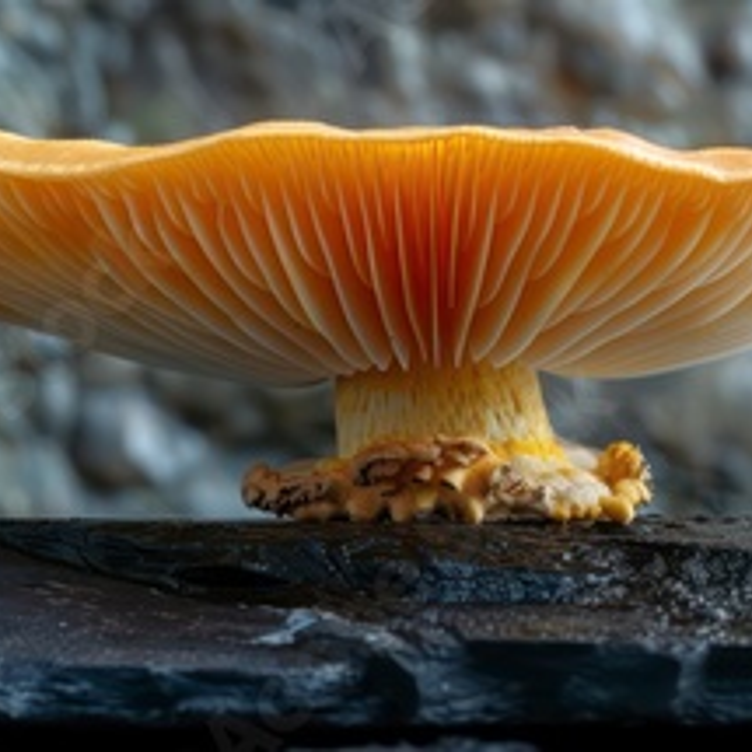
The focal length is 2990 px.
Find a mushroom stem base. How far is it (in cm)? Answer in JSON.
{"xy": [456, 484], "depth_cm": 23.8}
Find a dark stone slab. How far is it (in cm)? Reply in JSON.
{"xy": [480, 617], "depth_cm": 21.6}
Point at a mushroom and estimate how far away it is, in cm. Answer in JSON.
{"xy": [410, 267], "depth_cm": 23.0}
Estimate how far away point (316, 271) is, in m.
0.229
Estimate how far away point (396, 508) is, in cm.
23.9
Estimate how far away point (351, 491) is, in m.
0.243
